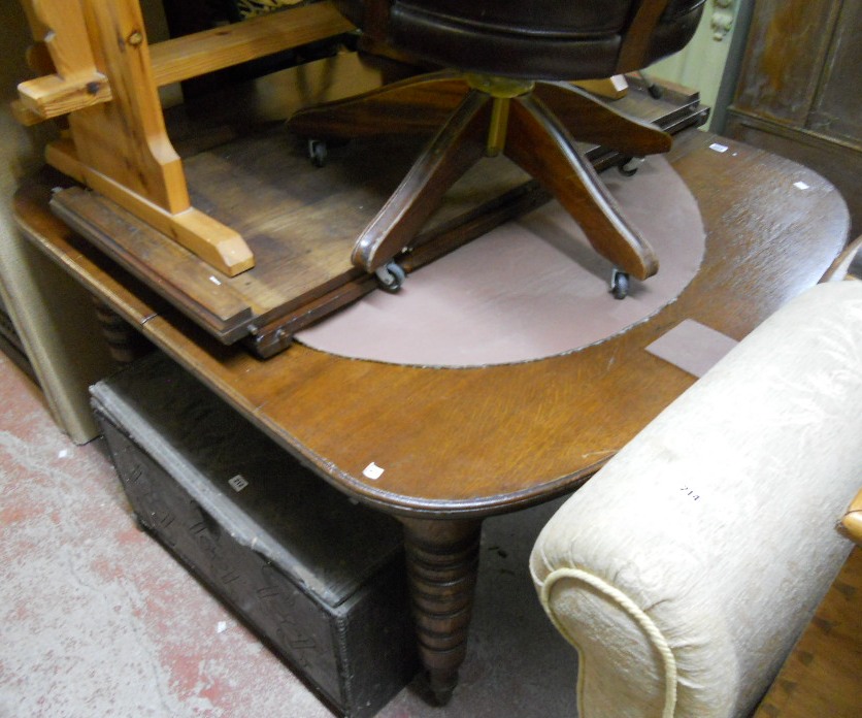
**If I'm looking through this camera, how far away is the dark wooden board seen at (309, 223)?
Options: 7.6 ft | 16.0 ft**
7.6 ft

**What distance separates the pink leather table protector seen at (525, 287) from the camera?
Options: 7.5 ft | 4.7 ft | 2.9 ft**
7.5 ft

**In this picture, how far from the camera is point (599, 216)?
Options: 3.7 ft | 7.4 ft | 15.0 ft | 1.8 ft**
7.4 ft

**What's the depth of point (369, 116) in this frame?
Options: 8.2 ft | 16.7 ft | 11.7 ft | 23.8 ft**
8.2 ft

